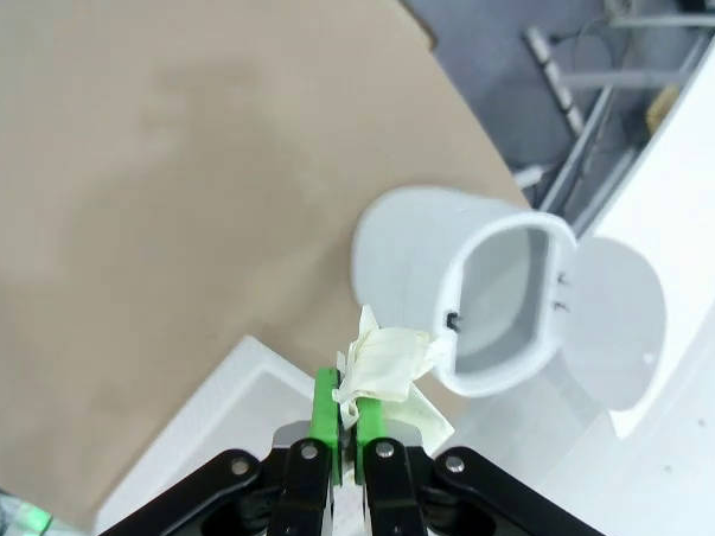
**Which is farther from the spot the photo was taken from, point (251, 305) or point (24, 119)?**
point (251, 305)

**Now find how far point (623, 370) is from point (251, 305). Use meters. Number only.**
0.285

**How far away from the viewer does point (623, 370) sit in meters? Number only.**
0.233

**What is the depth value of point (330, 63) in meters? Number only.**
0.315

**Which one's nearer, point (478, 138) or point (554, 84)?**
point (478, 138)

**depth of point (12, 138)
Use meters. Number only.**
0.232

**how far apart point (554, 84) and point (330, 63)
Use meters. Number only.**
1.526

